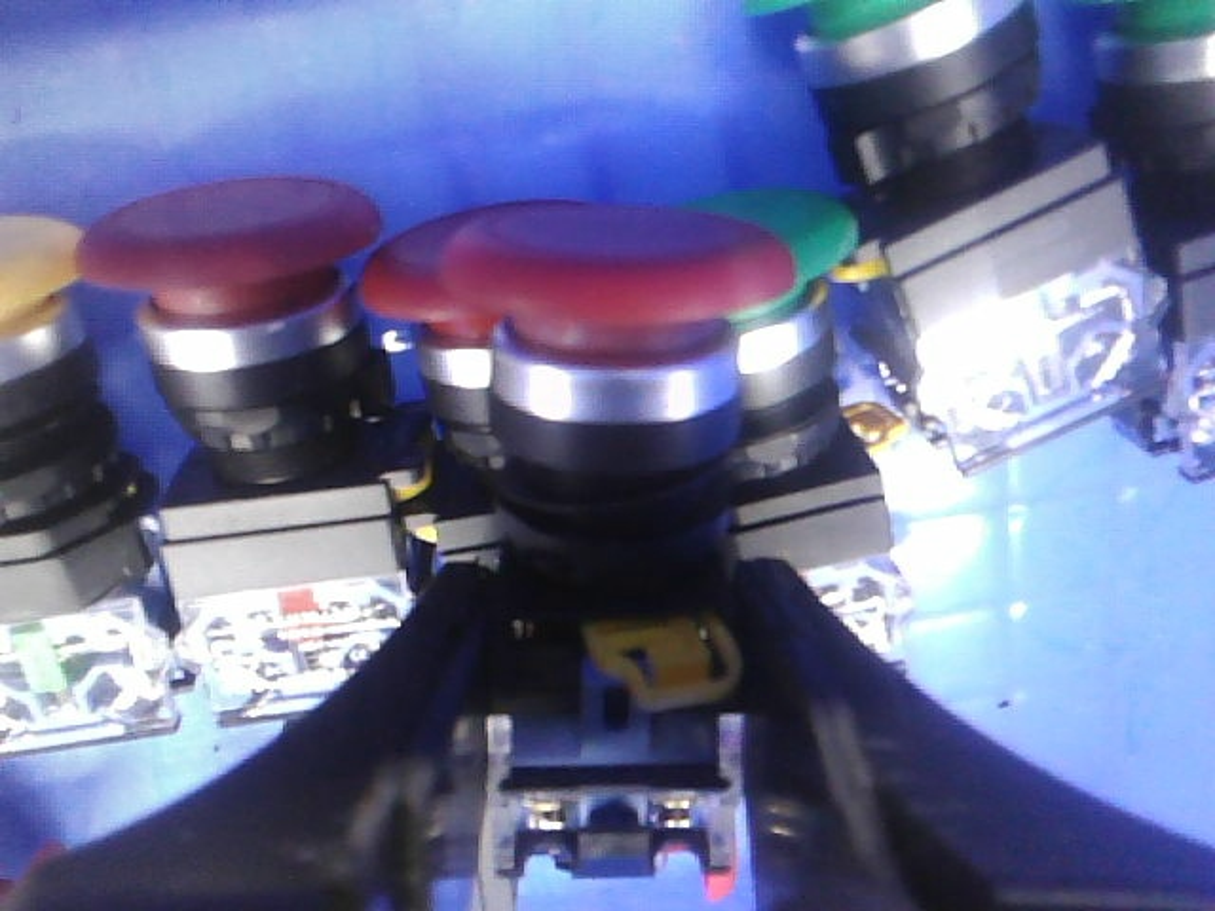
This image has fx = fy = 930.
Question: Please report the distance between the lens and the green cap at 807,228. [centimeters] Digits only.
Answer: 12.5

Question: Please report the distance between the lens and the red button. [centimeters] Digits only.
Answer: 9.0

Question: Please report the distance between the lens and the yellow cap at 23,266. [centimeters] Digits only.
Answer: 11.9

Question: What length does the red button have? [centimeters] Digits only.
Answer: 3.7

